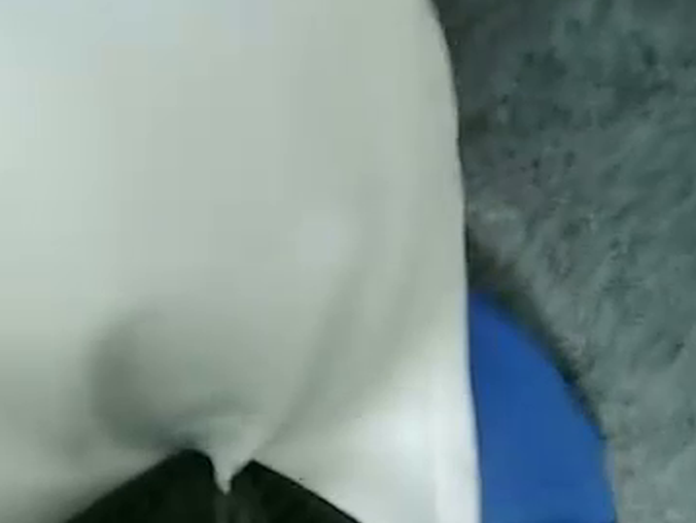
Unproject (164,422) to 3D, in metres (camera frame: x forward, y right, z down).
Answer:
(0.147, -0.031, 0.028)

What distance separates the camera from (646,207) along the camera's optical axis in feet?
0.498

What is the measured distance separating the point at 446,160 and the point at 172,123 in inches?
1.74

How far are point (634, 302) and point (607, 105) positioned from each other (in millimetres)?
35

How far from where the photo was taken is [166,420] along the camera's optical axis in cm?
14.7

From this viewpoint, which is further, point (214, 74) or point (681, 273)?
point (681, 273)

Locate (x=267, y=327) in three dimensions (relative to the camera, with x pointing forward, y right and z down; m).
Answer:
(0.145, -0.013, 0.011)

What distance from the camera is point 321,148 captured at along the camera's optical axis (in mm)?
142

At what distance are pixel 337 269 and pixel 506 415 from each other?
40 mm

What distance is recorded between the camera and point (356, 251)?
5.70 inches

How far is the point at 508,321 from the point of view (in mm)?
153

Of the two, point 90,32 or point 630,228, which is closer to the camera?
point 90,32

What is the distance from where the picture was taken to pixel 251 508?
124mm

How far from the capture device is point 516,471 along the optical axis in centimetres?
15.7

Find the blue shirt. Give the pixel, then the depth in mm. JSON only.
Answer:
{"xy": [537, 461], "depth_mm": 156}

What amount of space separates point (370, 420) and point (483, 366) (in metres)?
0.022

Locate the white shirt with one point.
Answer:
(72, 207)

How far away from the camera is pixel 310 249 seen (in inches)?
5.65
